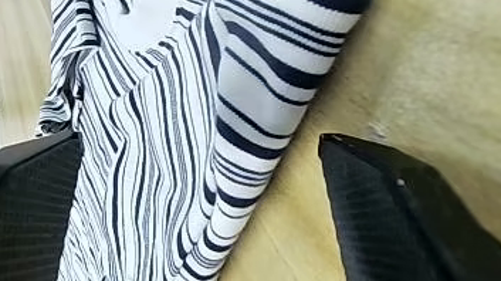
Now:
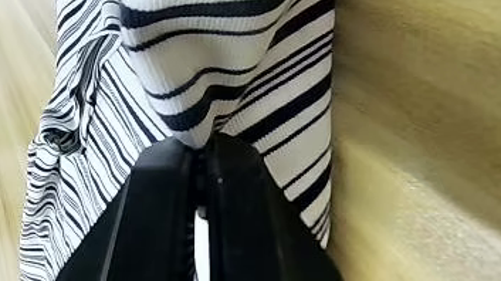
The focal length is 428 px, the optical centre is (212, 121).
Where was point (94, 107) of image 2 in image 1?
[82, 101]
